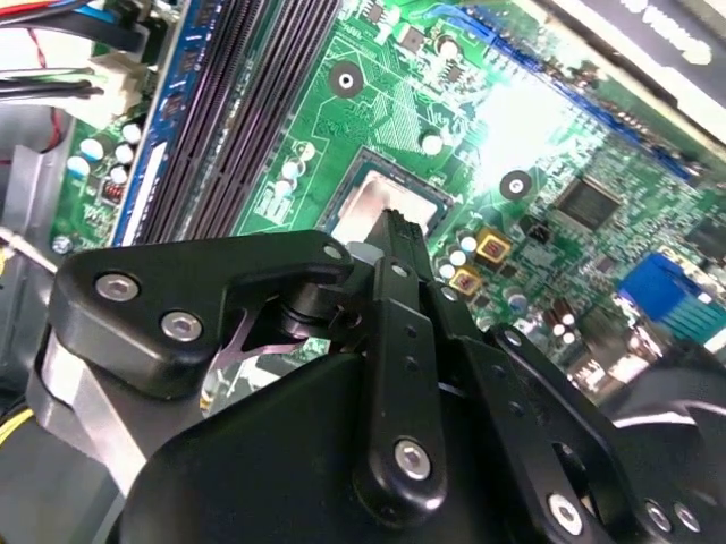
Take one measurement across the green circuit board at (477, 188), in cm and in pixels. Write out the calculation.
Actual span: about 15.2 cm
Endpoints: (301, 101), (633, 266)
Span in pixels = sqrt((633 - 301)^2 + (266 - 101)^2) = 371 px
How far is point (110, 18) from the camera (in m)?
0.127
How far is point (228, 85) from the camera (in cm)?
15.5
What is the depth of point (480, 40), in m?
0.149
